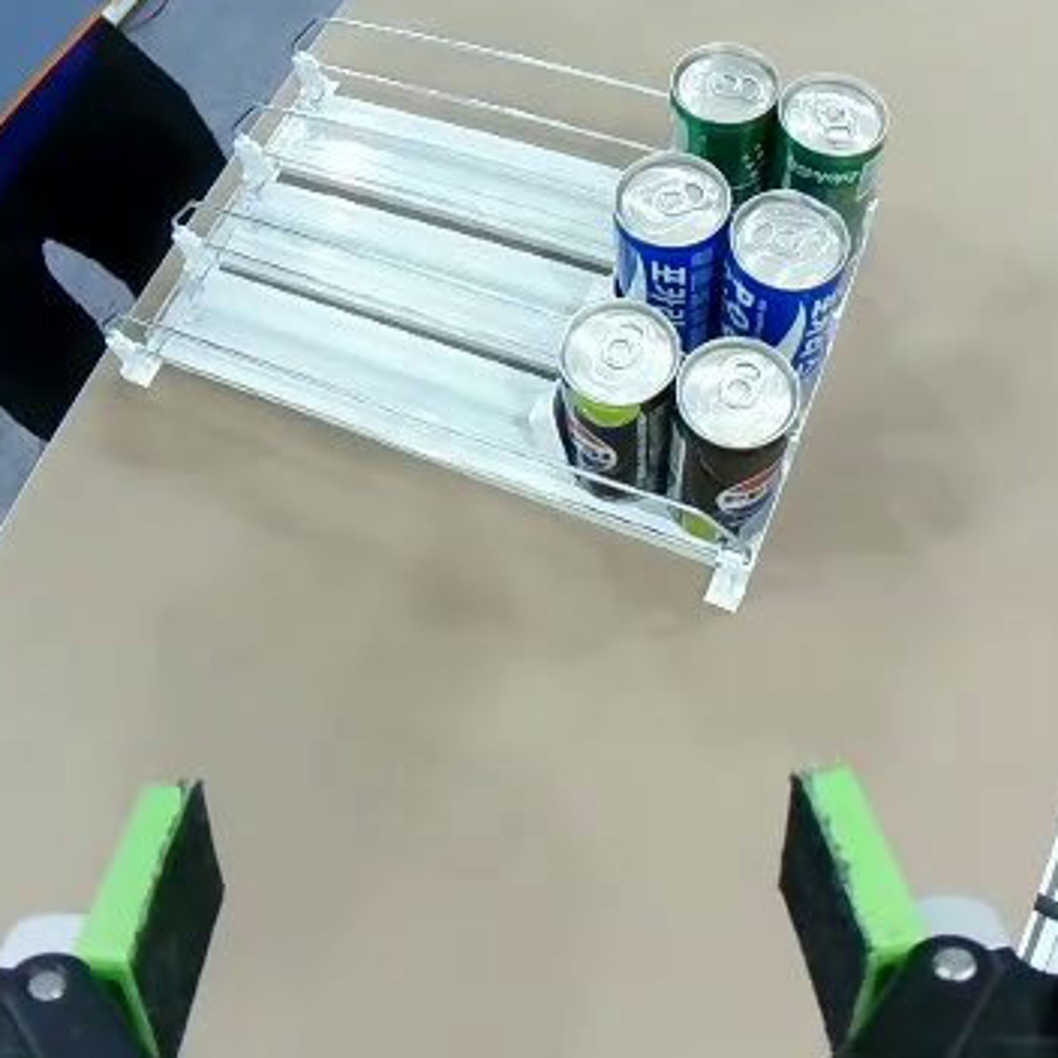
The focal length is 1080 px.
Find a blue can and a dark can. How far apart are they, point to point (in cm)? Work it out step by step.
Blue can: at (674, 202), depth ≈ 45.8 cm
Dark can: at (722, 88), depth ≈ 48.1 cm
Offset in the image plane ≈ 6.9 cm
Depth offset = 48.1 − 45.8 = 2.3 cm
Straight-line distance = √(offset in the image plane² + depth offset²) = √(6.9² + 2.3²) = 7.3 cm
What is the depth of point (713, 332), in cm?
52.2
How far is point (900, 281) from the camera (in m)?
0.59
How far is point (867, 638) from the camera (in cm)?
51.0
